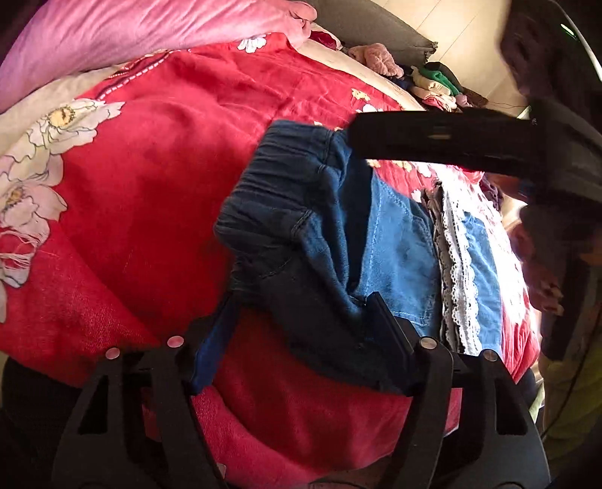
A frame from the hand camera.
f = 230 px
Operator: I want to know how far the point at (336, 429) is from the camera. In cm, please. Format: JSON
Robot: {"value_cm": 10.3}
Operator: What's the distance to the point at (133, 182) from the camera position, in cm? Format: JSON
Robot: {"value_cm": 11.0}
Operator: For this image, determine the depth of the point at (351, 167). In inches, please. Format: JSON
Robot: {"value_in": 5.1}
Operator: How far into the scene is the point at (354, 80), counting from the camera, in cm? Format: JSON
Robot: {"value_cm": 45.6}
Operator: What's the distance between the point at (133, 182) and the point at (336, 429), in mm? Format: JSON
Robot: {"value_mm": 192}
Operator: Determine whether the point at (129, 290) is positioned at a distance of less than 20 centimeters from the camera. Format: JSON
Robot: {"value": true}
